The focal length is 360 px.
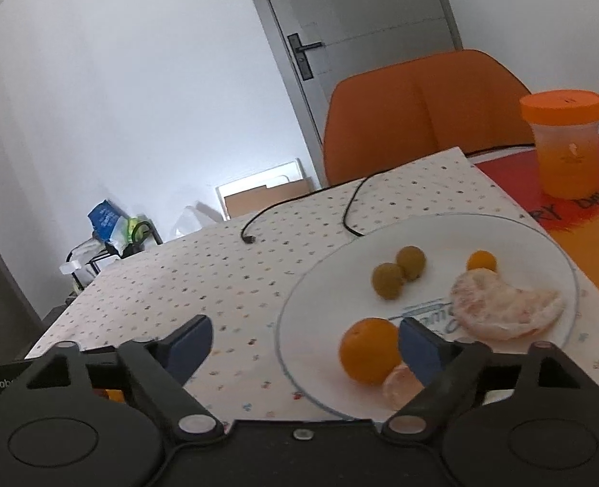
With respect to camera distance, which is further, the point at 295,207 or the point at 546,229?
the point at 295,207

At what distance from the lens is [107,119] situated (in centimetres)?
172.1

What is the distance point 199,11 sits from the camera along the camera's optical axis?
4.739ft

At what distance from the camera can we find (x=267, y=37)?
1477mm

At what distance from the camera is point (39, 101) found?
1.669m

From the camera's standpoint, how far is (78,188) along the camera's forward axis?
1.923m

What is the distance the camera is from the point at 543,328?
16.6 centimetres

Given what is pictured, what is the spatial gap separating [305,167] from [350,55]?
59.6 cm

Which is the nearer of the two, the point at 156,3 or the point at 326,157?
the point at 326,157

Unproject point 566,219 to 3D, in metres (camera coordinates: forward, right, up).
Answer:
(0.286, 0.267, 0.023)

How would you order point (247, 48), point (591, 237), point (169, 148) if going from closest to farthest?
1. point (591, 237)
2. point (247, 48)
3. point (169, 148)

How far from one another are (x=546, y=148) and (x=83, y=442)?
1.368ft

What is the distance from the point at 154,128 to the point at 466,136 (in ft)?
5.244

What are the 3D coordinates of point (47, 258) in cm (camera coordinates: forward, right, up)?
(219.4, -187.7, -12.3)

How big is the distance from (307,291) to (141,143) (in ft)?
5.998

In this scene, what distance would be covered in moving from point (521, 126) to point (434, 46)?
1.112 meters

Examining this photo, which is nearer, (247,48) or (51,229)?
(247,48)

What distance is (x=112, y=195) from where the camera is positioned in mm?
1933

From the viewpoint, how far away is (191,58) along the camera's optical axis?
1.559m

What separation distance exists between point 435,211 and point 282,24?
1453 mm

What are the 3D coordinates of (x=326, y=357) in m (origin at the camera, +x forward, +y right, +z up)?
(0.235, 0.018, -0.077)

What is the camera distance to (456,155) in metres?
0.500

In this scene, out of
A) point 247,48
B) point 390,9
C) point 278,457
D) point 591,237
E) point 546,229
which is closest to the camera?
point 278,457
